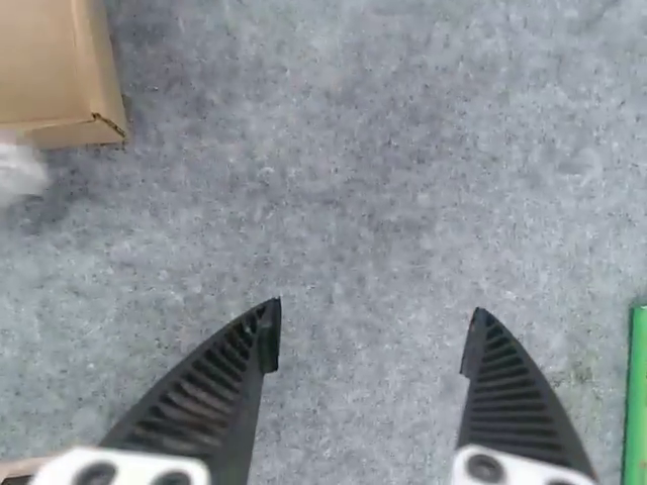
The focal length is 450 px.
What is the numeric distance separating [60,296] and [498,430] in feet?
0.674

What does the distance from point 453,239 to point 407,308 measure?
1.83 inches

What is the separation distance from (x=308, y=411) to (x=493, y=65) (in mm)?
216

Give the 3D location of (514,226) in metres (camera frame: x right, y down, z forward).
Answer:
(0.105, -0.010, 0.265)

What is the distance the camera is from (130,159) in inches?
8.60

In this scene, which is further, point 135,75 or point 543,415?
point 135,75

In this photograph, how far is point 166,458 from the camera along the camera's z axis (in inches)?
2.99

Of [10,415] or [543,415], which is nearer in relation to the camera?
[543,415]

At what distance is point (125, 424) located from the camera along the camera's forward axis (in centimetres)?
8.4

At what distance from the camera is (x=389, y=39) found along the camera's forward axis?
0.793 ft

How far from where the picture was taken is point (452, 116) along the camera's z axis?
0.827 feet

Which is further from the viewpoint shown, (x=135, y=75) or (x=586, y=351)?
(x=586, y=351)

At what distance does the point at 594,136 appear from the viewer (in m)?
0.272

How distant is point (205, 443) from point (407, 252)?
183mm

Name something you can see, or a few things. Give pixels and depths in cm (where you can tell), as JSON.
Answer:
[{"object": "box", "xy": [61, 82], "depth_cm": 20.8}, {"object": "green strip", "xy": [637, 405]}]

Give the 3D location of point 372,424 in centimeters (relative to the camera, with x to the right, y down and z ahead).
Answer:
(2.2, 10.1, 25.4)

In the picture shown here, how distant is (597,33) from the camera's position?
10.56 inches

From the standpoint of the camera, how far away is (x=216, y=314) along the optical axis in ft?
0.759
